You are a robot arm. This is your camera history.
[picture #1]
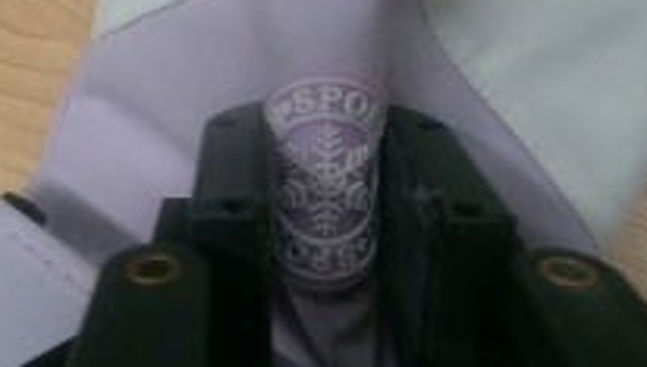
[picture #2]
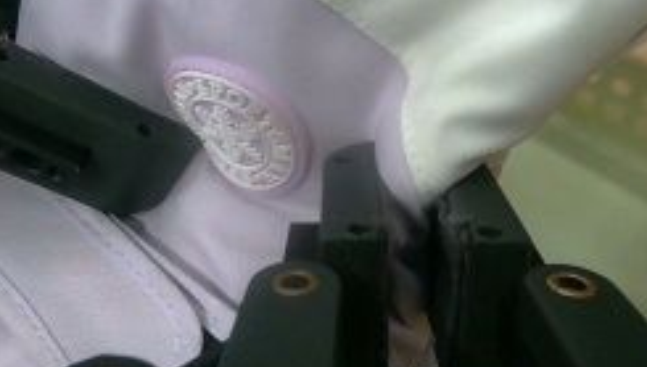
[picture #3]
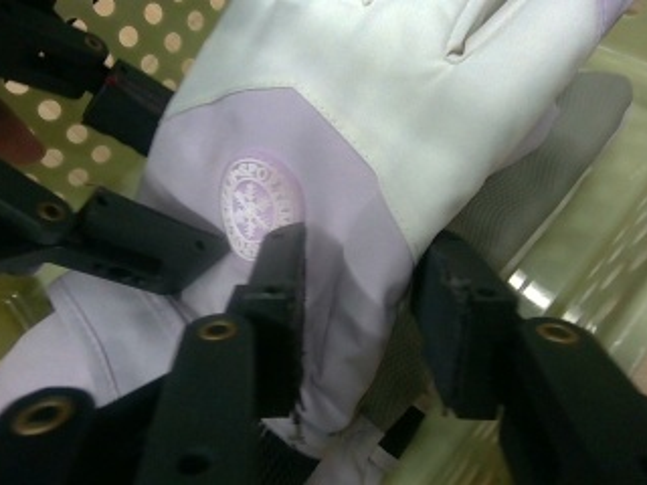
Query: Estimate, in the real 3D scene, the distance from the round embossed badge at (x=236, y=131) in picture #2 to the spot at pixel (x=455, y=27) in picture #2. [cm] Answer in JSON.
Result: {"value_cm": 3.9}
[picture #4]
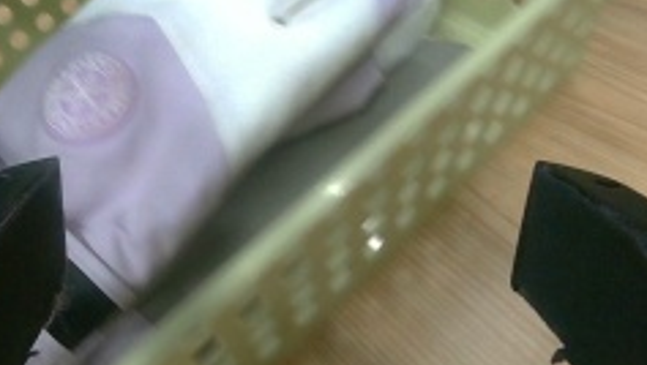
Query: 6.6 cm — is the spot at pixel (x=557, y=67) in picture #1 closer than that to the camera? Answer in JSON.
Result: {"value": false}
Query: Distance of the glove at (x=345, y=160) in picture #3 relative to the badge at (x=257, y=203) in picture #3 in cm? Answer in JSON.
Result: {"value_cm": 2.3}
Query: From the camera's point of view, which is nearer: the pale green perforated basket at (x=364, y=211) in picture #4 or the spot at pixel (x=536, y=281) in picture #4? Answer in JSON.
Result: {"value": "spot at pixel (x=536, y=281) in picture #4"}
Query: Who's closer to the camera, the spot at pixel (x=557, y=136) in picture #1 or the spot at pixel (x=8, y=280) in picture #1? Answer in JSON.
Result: {"value": "spot at pixel (x=8, y=280) in picture #1"}
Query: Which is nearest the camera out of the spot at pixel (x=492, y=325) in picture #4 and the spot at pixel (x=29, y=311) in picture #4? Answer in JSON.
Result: {"value": "spot at pixel (x=29, y=311) in picture #4"}
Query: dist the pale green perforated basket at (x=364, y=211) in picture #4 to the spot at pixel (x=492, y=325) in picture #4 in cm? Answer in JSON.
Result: {"value_cm": 6.6}
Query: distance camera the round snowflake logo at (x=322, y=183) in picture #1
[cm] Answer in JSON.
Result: {"value_cm": 8.9}
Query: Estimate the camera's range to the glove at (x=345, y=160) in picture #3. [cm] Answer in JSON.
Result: {"value_cm": 9.4}
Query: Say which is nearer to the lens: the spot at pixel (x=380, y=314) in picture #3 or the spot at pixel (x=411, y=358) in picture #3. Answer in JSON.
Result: {"value": "spot at pixel (x=380, y=314) in picture #3"}
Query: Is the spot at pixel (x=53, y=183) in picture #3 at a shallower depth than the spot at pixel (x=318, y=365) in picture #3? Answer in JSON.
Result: {"value": false}
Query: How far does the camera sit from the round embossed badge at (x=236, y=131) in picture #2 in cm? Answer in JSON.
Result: {"value_cm": 9.8}
